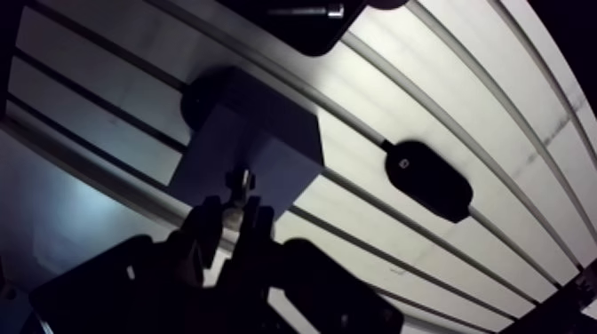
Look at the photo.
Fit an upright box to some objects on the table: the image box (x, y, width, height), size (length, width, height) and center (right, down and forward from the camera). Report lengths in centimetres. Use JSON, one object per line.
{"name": "black oval device", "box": [386, 141, 87, 82], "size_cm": [9.1, 4.1, 3.4], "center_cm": [11.5, 1.3, 27.7]}

